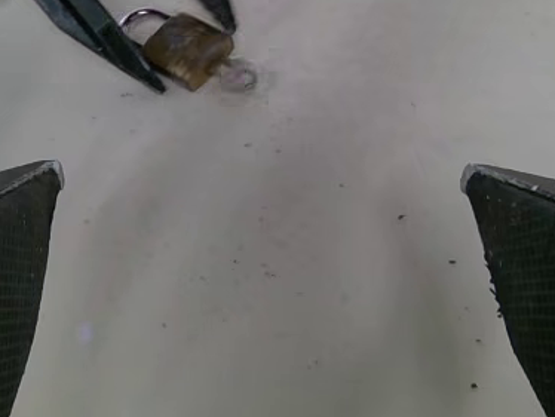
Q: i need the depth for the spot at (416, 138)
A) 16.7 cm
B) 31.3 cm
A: A)
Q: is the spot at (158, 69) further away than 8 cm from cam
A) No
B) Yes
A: B)
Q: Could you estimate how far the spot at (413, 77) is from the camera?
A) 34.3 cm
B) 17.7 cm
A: B)
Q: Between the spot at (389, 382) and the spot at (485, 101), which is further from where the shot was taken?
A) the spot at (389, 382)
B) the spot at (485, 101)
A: B)
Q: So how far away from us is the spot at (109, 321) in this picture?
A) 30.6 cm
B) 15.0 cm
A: B)
